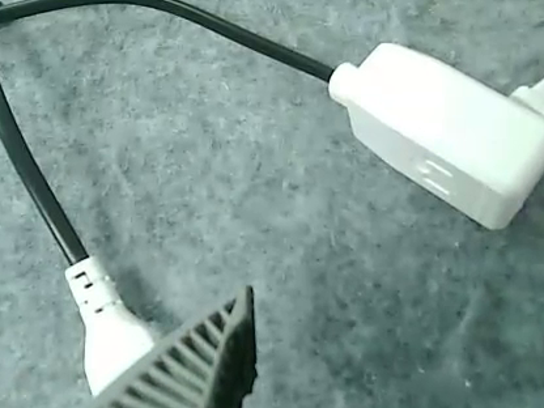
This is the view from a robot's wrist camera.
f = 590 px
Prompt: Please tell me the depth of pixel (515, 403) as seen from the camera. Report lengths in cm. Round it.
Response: From the viewpoint of this photo, pixel (515, 403) is 14 cm away.

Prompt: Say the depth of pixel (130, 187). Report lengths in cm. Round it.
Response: Seen from the camera, pixel (130, 187) lies at a depth of 18 cm.

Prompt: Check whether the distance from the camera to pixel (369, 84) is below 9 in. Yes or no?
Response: yes

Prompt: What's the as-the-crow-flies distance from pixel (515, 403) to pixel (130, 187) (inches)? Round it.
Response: The direct distance between pixel (515, 403) and pixel (130, 187) works out to 5 in.

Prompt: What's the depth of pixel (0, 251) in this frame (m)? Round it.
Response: Pixel (0, 251) is at a depth of 0.18 m.

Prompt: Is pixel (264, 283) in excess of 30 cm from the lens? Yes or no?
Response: no

